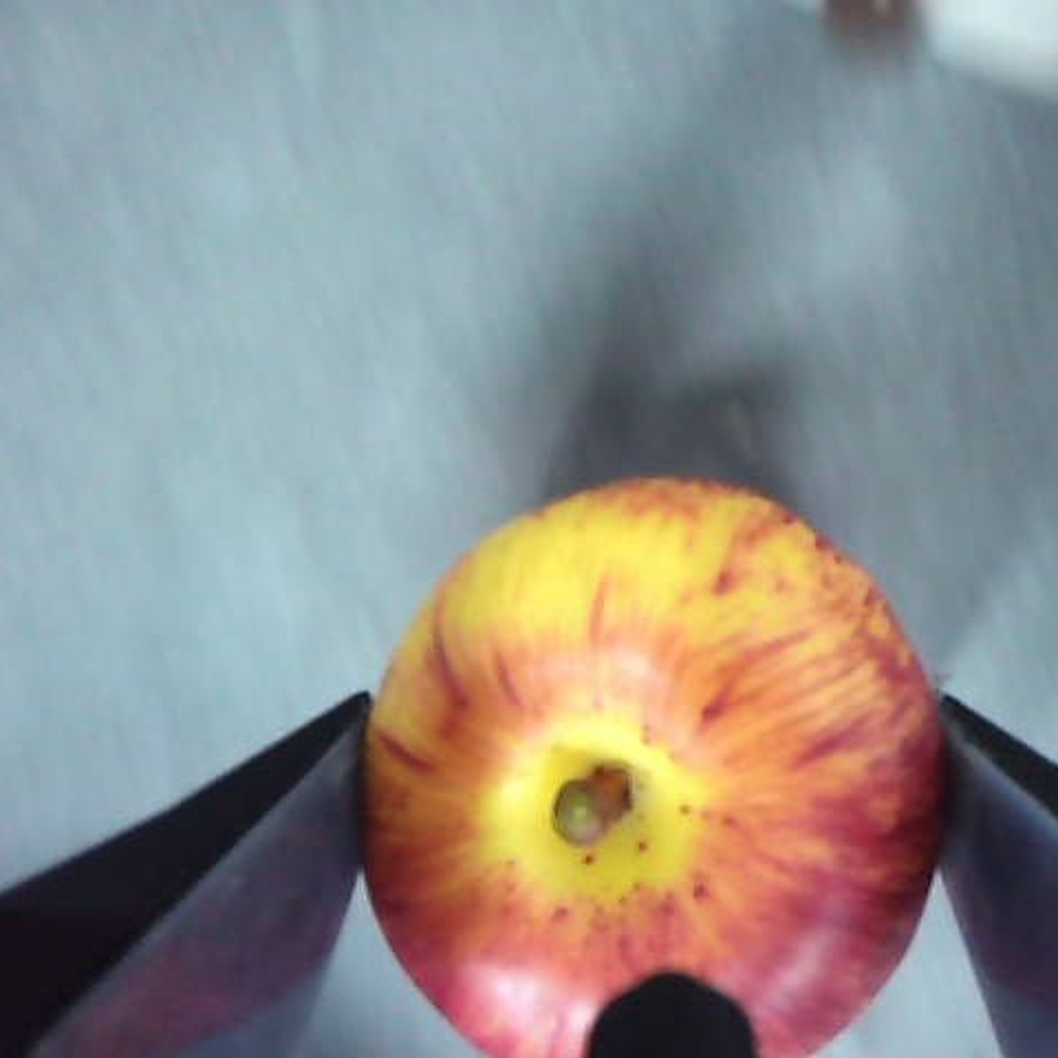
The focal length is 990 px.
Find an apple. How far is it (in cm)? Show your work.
Pixel: (655, 737)
Opposite edges: (364, 768), (942, 768)
Size in pixels = 942 - 364 = 578 px
Real size ~ 6.4 cm
Distance from the camera = focal length * real size / size in pixels = 990 * 6.4 / 578 = 11.0 cm
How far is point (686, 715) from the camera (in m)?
0.099
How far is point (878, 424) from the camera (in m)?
0.162
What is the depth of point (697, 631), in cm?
10.0
